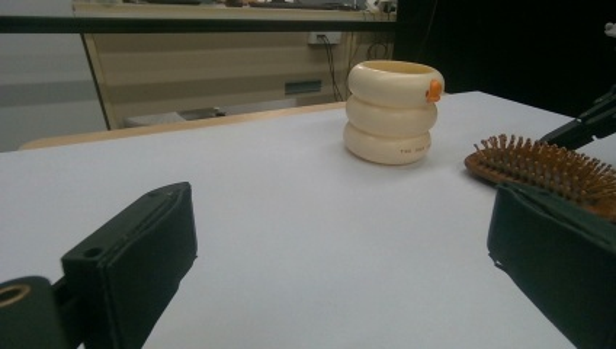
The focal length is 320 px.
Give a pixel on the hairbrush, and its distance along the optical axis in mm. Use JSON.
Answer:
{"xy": [545, 165], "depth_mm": 296}

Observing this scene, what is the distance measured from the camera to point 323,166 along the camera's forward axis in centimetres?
34.8

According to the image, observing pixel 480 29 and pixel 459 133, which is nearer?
pixel 459 133

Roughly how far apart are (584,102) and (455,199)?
3.832ft

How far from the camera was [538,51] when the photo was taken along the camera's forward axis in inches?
47.43

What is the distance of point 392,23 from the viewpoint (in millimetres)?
1362

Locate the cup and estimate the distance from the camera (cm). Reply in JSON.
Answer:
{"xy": [392, 112], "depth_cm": 32.2}

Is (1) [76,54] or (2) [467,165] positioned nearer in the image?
(2) [467,165]

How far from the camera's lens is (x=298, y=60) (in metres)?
1.561

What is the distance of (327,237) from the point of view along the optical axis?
24.3cm

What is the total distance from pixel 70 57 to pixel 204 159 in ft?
3.755

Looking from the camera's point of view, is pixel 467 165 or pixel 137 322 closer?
pixel 137 322

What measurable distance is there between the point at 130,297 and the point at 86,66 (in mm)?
1412

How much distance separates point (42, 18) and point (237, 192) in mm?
948

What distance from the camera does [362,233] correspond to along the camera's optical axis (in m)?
0.248

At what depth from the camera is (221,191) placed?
295 mm

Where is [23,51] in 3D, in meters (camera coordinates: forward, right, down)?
(1.061, -0.963, -0.416)

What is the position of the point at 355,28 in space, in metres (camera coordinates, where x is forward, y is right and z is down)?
(1.285, 0.190, -0.598)

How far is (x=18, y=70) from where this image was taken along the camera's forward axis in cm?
107.5
